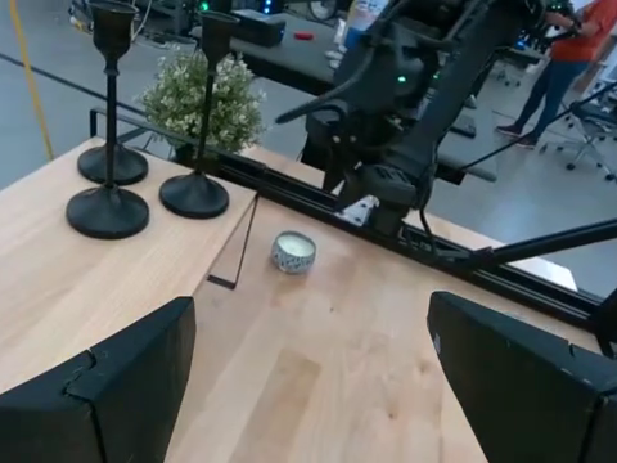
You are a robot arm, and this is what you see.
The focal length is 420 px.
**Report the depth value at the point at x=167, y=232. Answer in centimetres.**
35.5 centimetres

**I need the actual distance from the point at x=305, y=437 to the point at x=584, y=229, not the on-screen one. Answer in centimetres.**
48.6 centimetres

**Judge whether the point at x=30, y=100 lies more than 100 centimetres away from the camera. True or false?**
True

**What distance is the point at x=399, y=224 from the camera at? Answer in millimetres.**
697 millimetres

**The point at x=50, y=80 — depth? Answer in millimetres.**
2793 millimetres

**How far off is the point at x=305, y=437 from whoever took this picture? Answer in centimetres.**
39.8 centimetres

